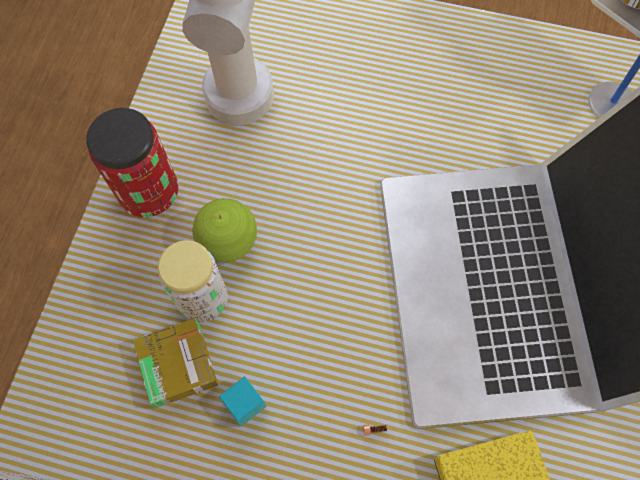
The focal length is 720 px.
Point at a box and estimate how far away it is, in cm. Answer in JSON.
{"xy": [174, 363], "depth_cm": 83.3}
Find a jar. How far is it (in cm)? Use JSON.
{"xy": [192, 280], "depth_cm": 77.1}
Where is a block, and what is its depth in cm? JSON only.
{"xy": [243, 401], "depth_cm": 80.5}
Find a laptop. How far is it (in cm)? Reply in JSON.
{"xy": [522, 281], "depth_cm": 88.0}
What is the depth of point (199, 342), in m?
0.842
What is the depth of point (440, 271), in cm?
88.7
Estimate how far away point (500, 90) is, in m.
1.000
